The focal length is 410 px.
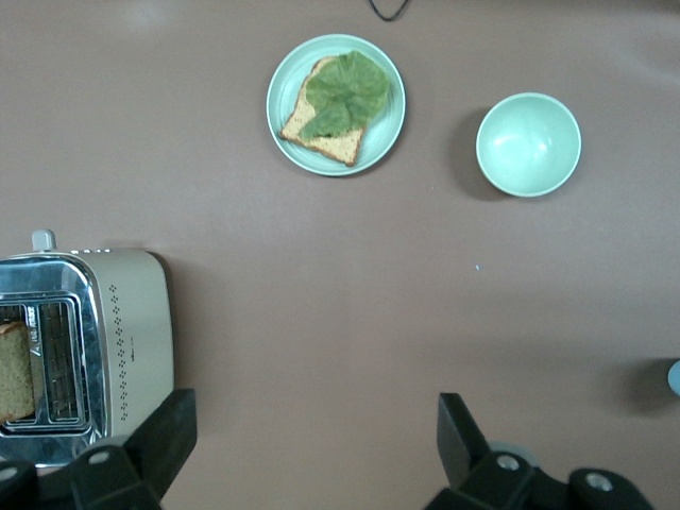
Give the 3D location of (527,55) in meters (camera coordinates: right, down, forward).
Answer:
(0.264, -0.292, 0.585)

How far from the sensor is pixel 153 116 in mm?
630

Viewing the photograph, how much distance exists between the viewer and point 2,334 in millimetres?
456

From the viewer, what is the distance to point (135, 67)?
628 mm

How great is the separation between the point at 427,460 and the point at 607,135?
543 mm

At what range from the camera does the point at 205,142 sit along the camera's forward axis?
0.626 meters

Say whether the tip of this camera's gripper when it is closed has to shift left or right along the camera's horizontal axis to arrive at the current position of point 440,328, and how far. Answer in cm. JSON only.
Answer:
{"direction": "right", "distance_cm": 15.4}

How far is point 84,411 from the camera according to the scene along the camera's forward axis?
1.562 feet

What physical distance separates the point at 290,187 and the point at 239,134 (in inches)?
4.42

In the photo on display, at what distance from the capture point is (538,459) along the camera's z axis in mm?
608

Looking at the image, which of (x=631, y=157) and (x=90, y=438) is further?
(x=631, y=157)

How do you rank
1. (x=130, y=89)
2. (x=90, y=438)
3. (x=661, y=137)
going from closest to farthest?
(x=90, y=438)
(x=661, y=137)
(x=130, y=89)

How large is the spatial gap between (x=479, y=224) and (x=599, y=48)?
0.298m

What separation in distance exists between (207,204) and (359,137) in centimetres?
25.2

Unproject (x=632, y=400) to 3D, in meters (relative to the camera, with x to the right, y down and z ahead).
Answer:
(0.421, 0.205, 0.594)

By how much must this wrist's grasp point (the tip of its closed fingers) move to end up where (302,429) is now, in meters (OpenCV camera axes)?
(-0.053, 0.201, 0.470)

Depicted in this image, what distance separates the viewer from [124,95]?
0.632 meters

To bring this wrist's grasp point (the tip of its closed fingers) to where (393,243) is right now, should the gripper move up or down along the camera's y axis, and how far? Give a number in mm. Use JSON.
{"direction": "up", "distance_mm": 86}

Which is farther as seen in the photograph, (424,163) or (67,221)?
(67,221)

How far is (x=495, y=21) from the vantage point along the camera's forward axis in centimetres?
58.7

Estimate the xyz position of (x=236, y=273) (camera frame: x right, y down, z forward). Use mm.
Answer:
(-164, 21, 632)

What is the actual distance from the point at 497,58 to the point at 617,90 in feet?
0.571

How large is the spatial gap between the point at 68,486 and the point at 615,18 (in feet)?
2.504

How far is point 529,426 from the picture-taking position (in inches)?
23.90

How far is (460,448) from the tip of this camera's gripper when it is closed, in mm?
63

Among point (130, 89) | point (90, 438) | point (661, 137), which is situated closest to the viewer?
point (90, 438)

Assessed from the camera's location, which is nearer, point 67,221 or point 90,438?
point 90,438
